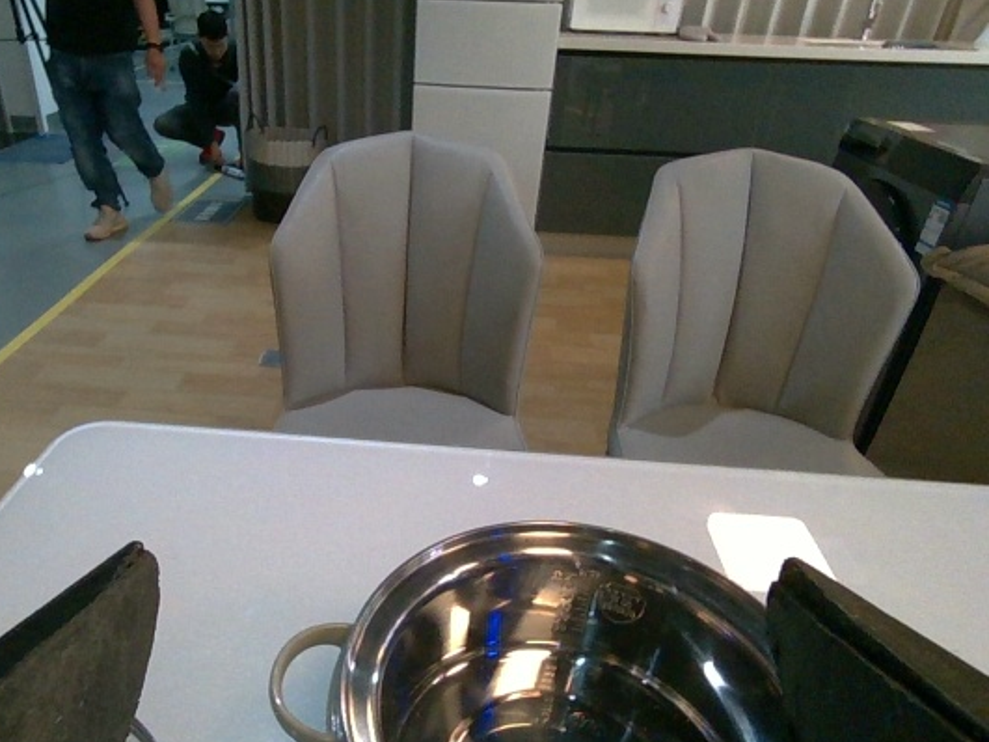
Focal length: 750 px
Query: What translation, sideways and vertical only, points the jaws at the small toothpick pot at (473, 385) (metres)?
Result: Not visible
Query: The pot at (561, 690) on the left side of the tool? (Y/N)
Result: N
